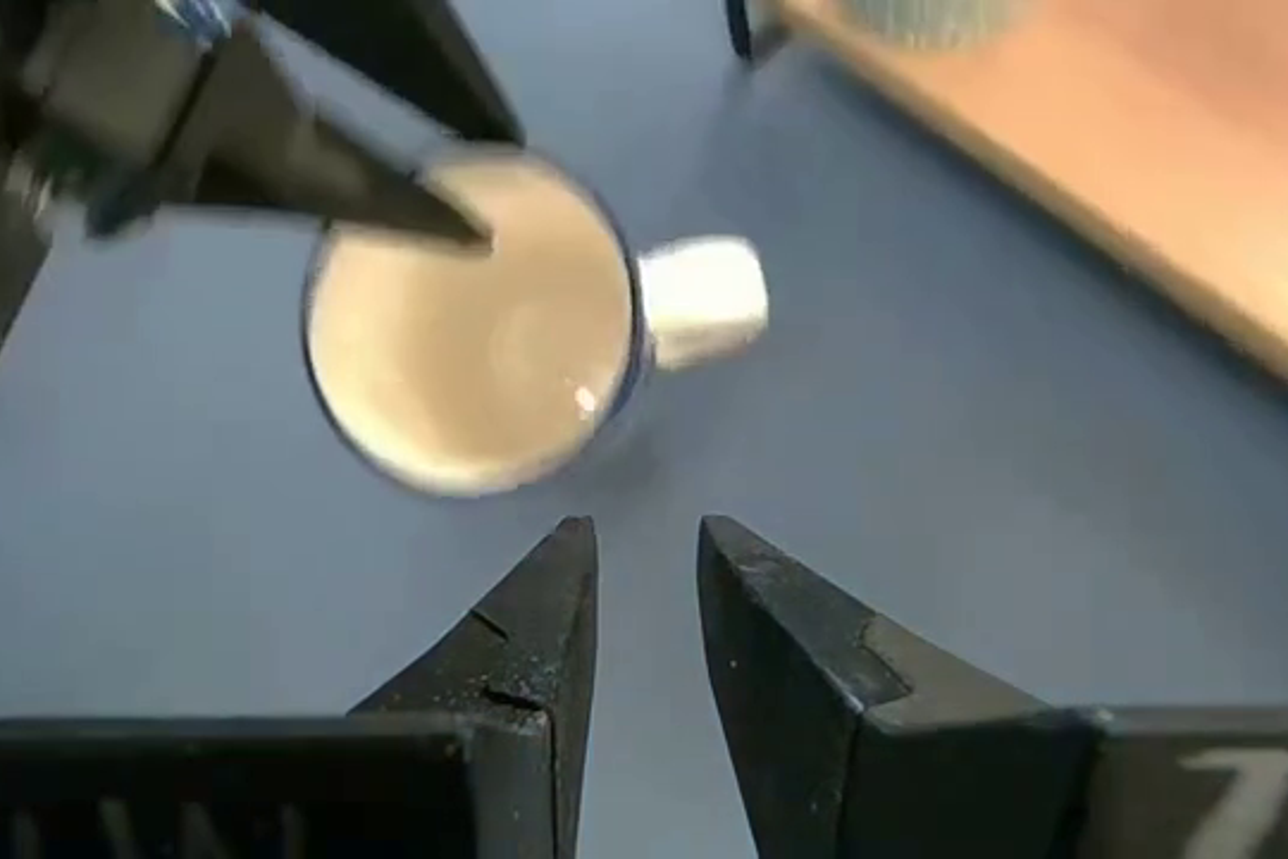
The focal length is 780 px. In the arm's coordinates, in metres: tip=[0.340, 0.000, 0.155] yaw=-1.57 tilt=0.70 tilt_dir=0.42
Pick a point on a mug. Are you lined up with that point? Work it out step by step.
Mug: at (485, 349)
Where the gripper would land if lowered straight down: (782, 614)
Offset right in the picture ≈ -0.062 m
Offset up in the picture ≈ 0.063 m
Picture right, in the arm's axes = (cos(yaw), sin(yaw)) = (cos(-1.57), sin(-1.57)) = (0.001, -1.000)
Picture up, in the arm's axes = (-sin(yaw), cos(yaw)) = (1.000, 0.001)
Move = offset right * picture right + offset up * picture up = -0.062 * (0.001, -1.000) + 0.063 * (1.000, 0.001) = (0.063, 0.062) m
Target = tip + move = (0.340, 0.000) + (0.063, 0.062) = (0.403, 0.062) m
Distance to move = sqrt(0.063^2 + 0.062^2) = 0.088 m
Lined up (within 0.02 m)? 0.088 >= 0.02, so no
